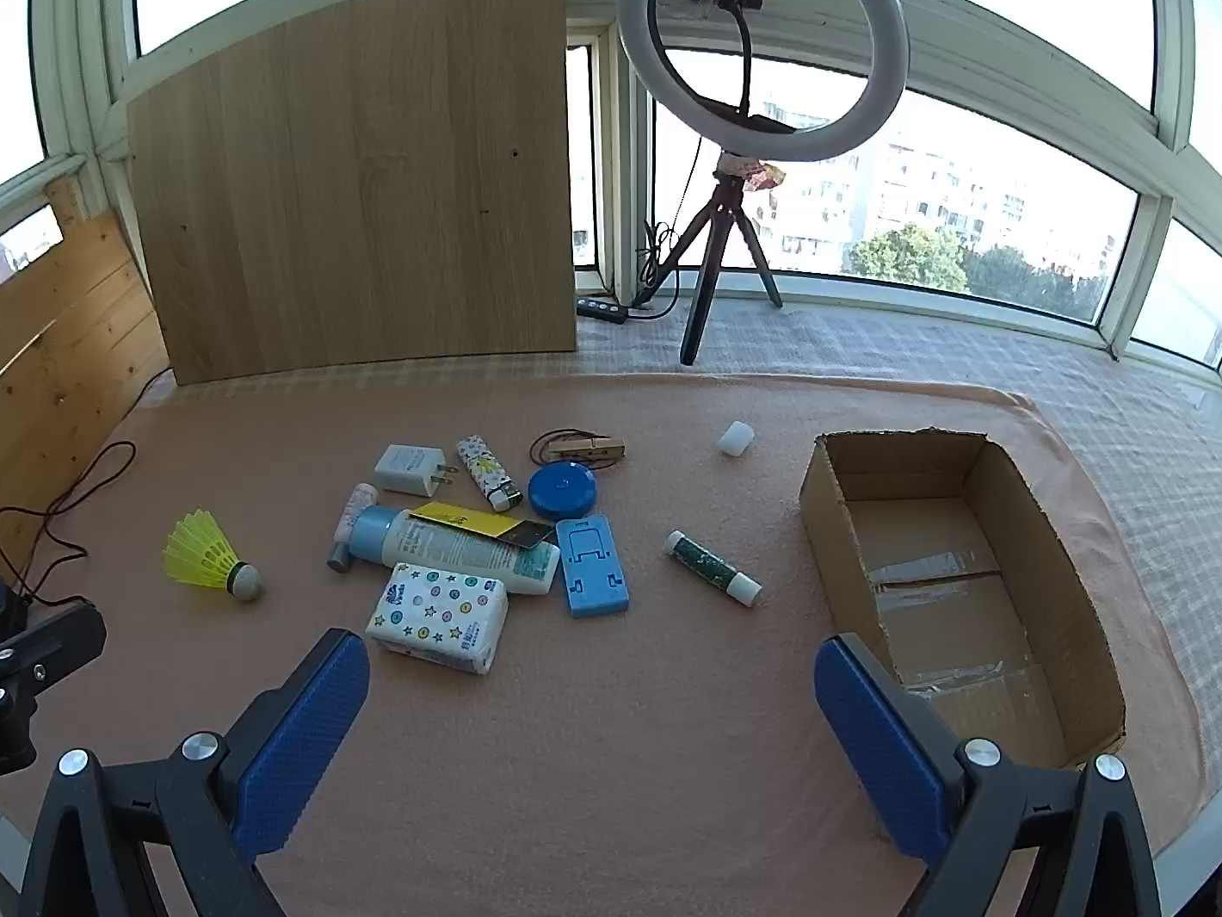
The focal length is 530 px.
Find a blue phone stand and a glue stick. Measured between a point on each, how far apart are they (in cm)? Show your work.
Blue phone stand: at (591, 566), depth ≈ 34.3 cm
Glue stick: at (712, 567), depth ≈ 32.9 cm
Offset across the image ≈ 7.7 cm
Depth offset = 34.3 - 32.9 = 1.4 cm
Total distance = √(offset across the image² + depth offset²) = √(7.7² + 1.4²) = 7.8 cm
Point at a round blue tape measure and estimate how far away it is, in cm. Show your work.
Pixel: (563, 491)
Edge pixels: (528, 496), (596, 485)
Size in pixels = √((596 - 528)² + (496 - 485)²) = 69 px
True size ≈ 5.0 cm
Depth = focal length × true size / size in pixels = 530 × 5.0 / 69 = 38.4 cm
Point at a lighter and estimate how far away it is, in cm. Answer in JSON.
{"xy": [489, 472], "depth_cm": 40.1}
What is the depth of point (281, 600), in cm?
33.1
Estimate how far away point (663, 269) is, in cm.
55.6
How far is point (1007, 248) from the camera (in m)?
0.557
